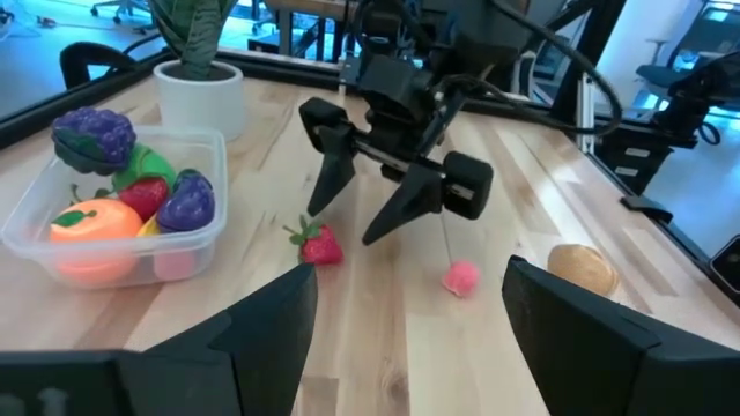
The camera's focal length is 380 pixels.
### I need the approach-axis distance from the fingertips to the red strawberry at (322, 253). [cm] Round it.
About 17cm

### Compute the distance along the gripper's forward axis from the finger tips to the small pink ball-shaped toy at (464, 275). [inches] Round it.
About 7in

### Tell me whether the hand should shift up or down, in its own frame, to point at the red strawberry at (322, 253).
Down

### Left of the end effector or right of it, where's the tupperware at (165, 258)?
Left

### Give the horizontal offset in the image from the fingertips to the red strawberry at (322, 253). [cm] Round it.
Left: 5cm

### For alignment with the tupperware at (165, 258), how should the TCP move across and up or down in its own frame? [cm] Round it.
Left: 15cm / down: 6cm

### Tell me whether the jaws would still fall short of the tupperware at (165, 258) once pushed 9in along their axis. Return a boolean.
False

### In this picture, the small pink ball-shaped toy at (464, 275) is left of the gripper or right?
Right

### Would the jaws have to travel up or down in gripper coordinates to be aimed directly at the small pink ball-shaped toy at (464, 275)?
Down

